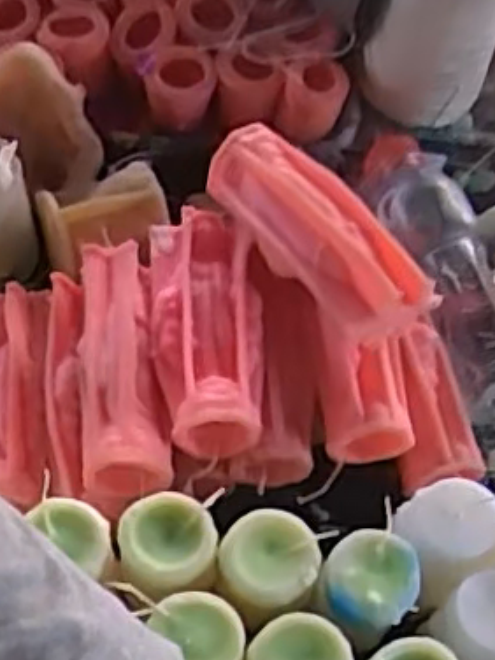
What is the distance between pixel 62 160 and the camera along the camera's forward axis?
73.7cm

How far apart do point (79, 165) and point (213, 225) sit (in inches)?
5.63

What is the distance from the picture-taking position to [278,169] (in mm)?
632

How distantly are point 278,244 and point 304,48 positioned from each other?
234 millimetres

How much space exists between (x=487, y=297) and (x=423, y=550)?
0.201 metres

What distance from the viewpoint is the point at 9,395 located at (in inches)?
24.39

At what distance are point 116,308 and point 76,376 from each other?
0.048m

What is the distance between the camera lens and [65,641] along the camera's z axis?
355 millimetres

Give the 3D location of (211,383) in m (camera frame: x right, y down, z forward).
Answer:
(-0.020, 0.030, 0.572)

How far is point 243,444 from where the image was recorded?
0.582m

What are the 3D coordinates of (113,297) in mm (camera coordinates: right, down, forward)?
(-81, -19, 611)

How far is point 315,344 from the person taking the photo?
62.6 cm

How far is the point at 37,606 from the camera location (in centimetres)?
35.6

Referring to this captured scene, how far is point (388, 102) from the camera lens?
2.643ft

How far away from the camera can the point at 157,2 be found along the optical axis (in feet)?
2.560

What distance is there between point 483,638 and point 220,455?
0.178 m

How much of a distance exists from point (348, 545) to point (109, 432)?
146 millimetres

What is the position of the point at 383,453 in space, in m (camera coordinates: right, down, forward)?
(0.081, 0.074, 0.609)
